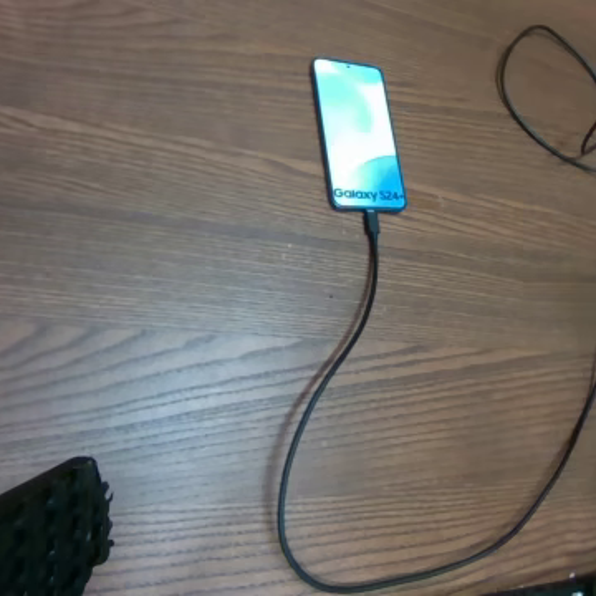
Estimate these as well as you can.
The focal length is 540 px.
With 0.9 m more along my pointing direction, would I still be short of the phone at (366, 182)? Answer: No
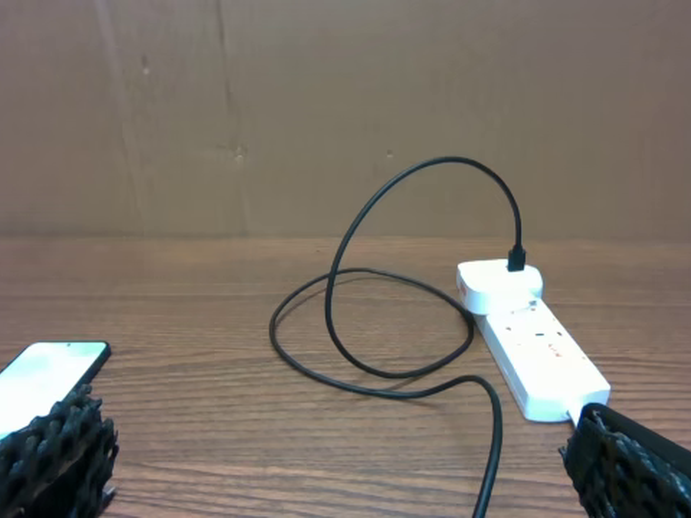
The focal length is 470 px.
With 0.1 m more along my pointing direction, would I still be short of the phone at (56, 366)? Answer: Yes
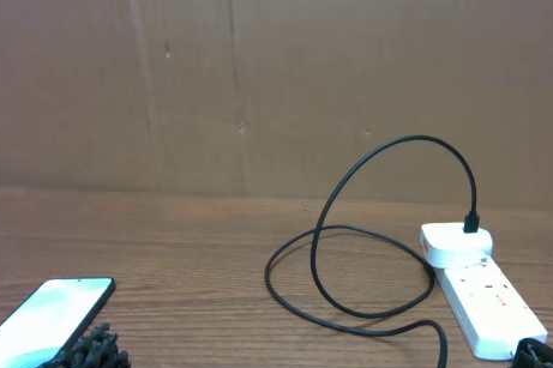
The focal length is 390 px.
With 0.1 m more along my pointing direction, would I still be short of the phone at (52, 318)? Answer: Yes
